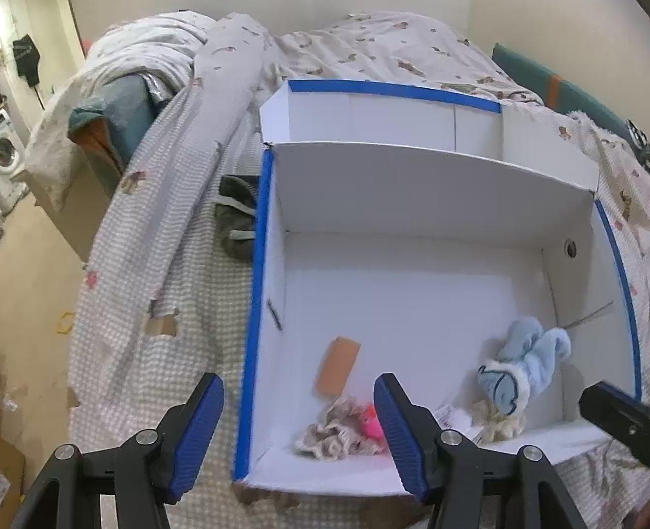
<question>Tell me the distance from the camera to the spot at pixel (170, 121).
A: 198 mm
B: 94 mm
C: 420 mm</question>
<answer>C</answer>
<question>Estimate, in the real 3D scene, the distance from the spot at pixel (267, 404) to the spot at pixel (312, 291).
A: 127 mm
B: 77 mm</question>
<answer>A</answer>
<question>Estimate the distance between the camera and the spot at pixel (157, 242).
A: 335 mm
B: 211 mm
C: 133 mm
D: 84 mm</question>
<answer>A</answer>
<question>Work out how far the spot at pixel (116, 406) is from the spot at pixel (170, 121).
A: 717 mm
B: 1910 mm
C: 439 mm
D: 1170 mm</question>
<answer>C</answer>
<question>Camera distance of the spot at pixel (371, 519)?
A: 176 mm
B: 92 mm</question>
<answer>A</answer>
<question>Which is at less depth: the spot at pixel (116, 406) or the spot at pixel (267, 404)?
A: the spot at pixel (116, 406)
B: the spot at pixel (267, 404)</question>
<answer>B</answer>
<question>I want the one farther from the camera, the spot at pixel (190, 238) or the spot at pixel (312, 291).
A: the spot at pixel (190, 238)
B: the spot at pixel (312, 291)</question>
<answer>A</answer>
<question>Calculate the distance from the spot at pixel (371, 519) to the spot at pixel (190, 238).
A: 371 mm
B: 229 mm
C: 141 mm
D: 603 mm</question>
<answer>A</answer>
